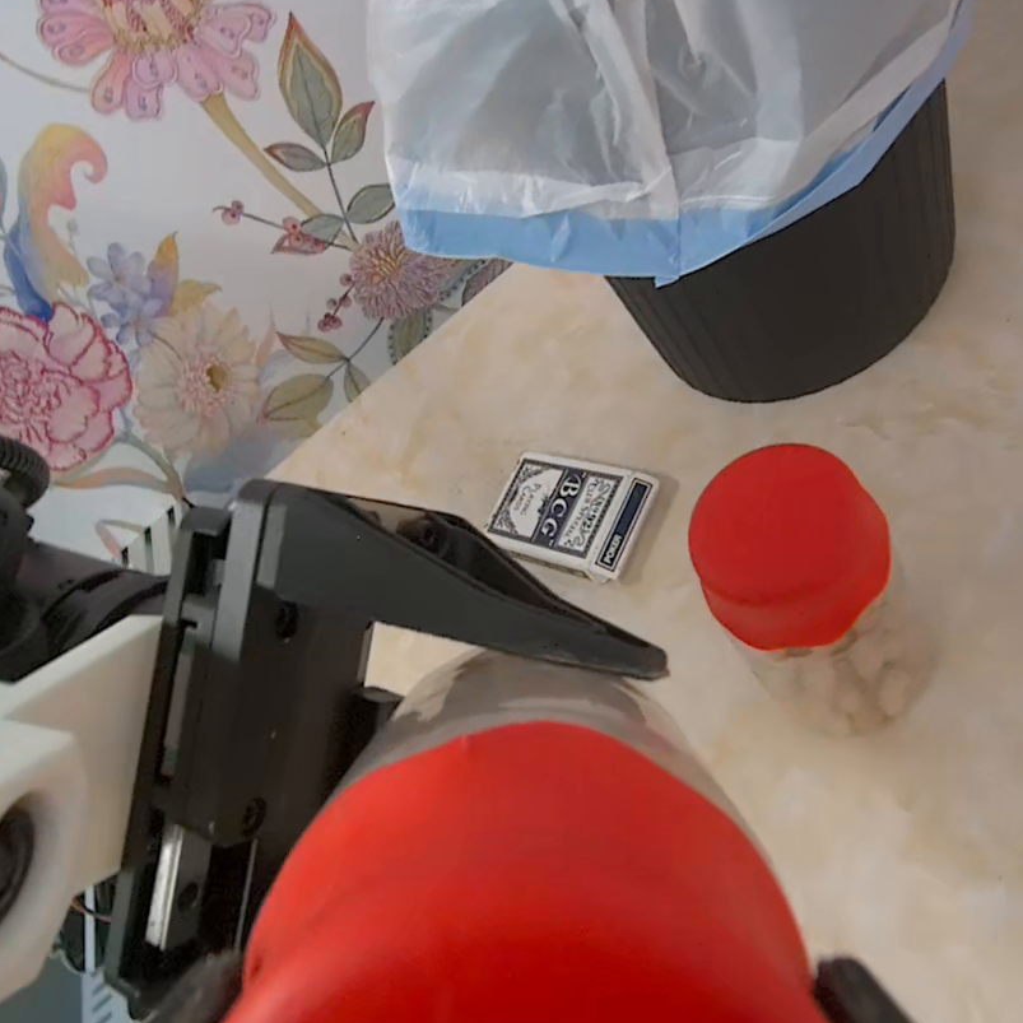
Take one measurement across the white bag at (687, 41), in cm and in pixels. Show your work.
True size ≈ 23.3 cm
Edge pixels: (370, 41), (961, 41)
Apparent size = 961 - 370 = 591 px
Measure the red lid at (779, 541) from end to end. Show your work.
True size ≈ 7.1 cm
Edge pixels: (716, 477), (857, 619)
Apparent size = sqrt((857 - 716)^2 + (619 - 477)^2) = 200 px
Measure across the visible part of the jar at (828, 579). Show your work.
True size ≈ 6.4 cm
Edge pixels: (739, 644), (890, 535)
Apparent size = sqrt((890 - 739)^2 + (644 - 535)^2) = 186 px
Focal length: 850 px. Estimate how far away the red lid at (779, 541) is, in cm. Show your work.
Depth = focal length * true size / apparent size = 850 * 7.1 / 200 = 30.2 cm
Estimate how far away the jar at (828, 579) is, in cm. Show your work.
Depth = focal length * true size / apparent size = 850 * 6.4 / 186 = 29.2 cm
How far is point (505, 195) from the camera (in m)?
0.37
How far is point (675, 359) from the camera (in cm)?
51.9
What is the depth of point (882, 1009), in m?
0.08
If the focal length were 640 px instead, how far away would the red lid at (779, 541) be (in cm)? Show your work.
Depth = focal length * true size / apparent size = 640 * 7.1 / 200 = 22.7 cm
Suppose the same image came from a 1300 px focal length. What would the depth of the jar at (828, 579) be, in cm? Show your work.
Depth = focal length * true size / apparent size = 1300 * 6.4 / 186 = 44.7 cm
